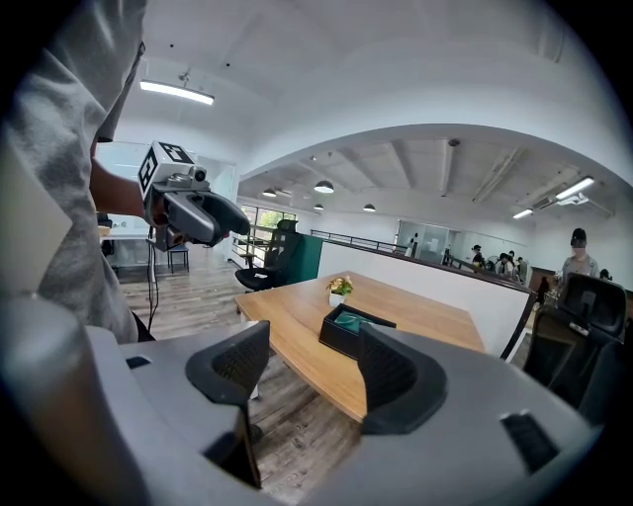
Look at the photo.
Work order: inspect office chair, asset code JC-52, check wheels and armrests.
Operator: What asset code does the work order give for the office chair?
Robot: The asset code given is JC-52.
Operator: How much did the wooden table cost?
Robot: The photo doesn't show the table's price, so I can't tell.
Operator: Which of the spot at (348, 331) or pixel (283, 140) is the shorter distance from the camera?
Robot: The spot at (348, 331) is nearer the lens.
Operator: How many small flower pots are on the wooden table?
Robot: There is one small flower pot on the table.
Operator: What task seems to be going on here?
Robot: Someone seems to be using hand-held grippers to handle things on a wooden table.
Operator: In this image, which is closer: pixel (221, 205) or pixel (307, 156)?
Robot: Pixel (221, 205) is nearer.
